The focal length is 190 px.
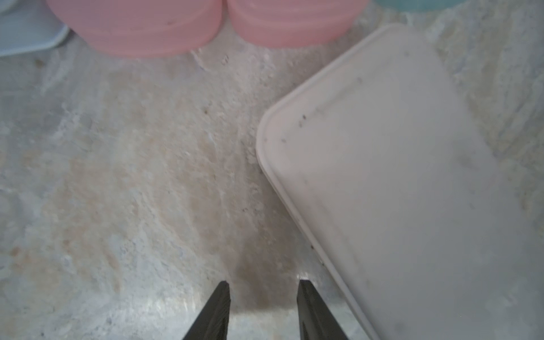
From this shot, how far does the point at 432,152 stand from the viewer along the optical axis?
110 mm

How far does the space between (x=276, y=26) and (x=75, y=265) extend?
0.16 m

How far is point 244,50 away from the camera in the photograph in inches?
4.19

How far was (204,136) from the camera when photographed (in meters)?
0.11

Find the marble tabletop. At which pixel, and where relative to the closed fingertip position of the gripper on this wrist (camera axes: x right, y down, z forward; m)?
(132,176), offset (-0.073, -0.052, 0.010)

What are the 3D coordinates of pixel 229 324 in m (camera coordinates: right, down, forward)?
(-0.020, 0.078, 0.109)

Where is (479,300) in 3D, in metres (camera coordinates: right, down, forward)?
(0.130, 0.068, 0.114)

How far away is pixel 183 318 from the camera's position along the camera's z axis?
10.8cm

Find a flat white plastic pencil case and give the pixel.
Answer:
(397, 176)

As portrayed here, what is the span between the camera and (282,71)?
108 mm

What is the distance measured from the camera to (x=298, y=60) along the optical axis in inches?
4.28

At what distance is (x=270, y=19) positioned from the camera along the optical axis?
0.313 ft

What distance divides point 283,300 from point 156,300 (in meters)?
0.07

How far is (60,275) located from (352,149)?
17.3 cm

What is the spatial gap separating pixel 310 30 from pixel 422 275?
14.0cm

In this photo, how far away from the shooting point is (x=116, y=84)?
0.338ft
